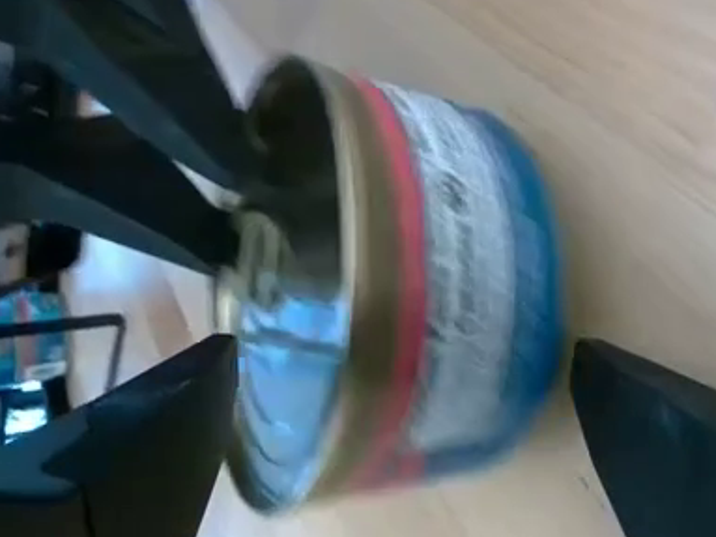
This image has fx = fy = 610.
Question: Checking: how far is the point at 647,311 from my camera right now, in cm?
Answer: 10.4 cm.

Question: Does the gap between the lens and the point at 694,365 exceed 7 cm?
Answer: Yes.

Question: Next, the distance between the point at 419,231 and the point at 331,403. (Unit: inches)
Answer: 1.1 in.

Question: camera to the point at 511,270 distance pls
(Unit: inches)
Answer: 3.8 in.

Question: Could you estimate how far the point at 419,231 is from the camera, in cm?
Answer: 9.0 cm.

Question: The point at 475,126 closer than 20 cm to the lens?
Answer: Yes.

